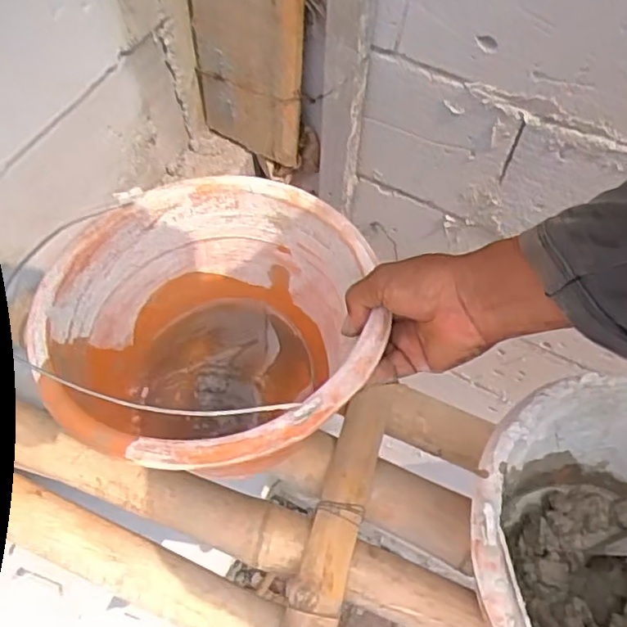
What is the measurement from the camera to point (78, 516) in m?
0.58

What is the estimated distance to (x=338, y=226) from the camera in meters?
0.50

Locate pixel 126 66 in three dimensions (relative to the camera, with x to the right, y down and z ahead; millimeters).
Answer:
(-203, -268, 684)

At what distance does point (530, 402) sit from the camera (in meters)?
0.47

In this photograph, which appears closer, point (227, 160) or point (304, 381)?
point (304, 381)

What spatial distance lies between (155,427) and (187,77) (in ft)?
1.55

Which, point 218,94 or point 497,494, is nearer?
point 497,494

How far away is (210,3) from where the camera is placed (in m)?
0.70

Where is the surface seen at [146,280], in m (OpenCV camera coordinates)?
(-0.148, -0.030, 0.561)

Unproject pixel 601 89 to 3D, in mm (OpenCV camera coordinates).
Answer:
(267, -208, 584)

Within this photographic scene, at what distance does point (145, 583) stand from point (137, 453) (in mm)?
220

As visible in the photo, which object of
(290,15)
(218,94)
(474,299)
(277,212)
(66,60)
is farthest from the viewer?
(218,94)

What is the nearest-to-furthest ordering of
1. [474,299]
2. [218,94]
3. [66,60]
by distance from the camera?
[474,299], [66,60], [218,94]

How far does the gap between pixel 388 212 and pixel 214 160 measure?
0.837 ft

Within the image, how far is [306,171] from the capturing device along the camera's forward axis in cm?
87.8

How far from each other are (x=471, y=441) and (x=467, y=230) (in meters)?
0.31

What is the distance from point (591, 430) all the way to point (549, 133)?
1.028ft

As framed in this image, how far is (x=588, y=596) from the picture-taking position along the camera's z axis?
1.777 ft

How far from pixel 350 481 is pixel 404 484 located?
6.1 cm

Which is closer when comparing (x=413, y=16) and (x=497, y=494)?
(x=497, y=494)

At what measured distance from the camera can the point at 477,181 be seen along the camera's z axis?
29.90 inches

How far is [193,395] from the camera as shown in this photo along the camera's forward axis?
57.3cm

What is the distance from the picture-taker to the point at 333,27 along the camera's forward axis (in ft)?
2.03
